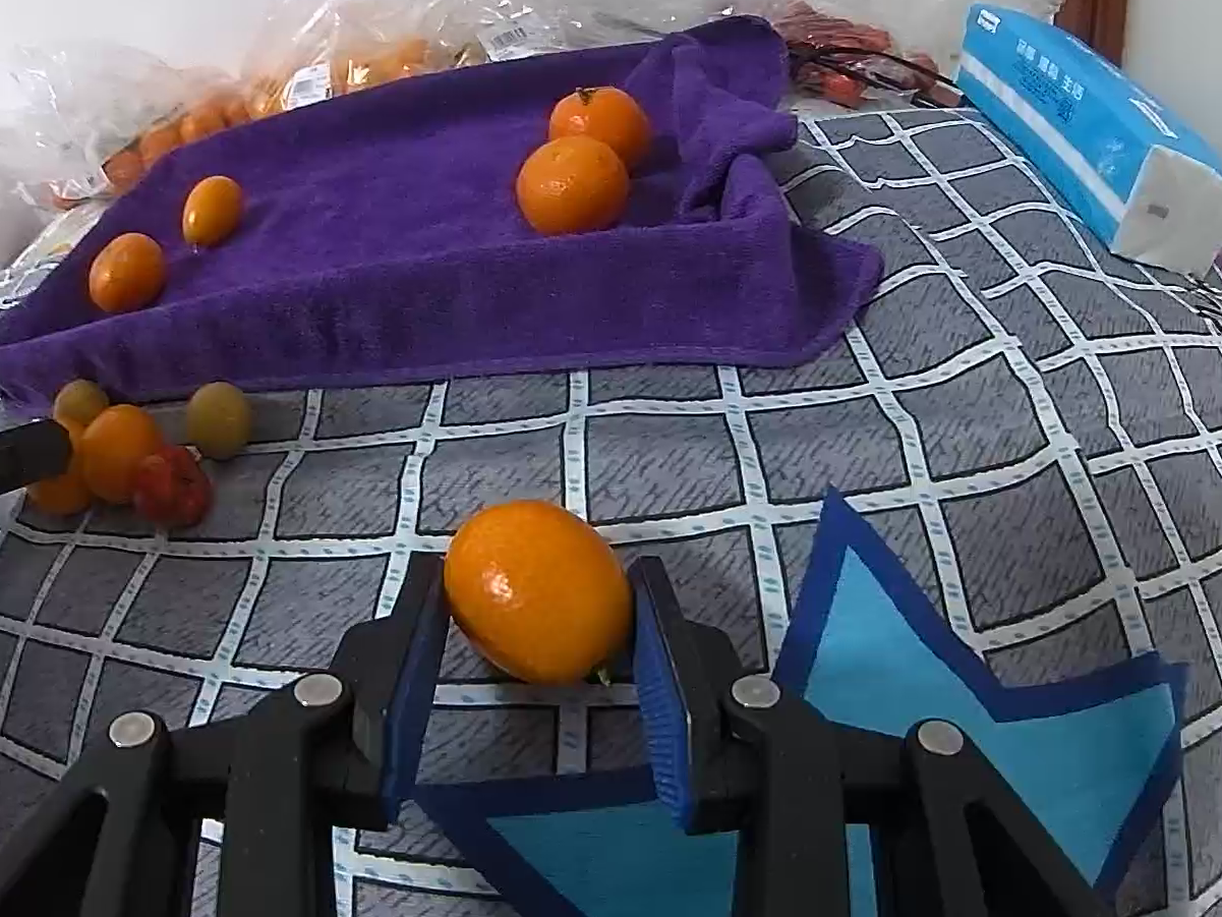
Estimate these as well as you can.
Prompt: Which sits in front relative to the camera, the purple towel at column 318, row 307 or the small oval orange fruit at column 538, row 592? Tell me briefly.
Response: The small oval orange fruit is closer.

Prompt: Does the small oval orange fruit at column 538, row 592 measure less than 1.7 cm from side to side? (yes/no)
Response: no

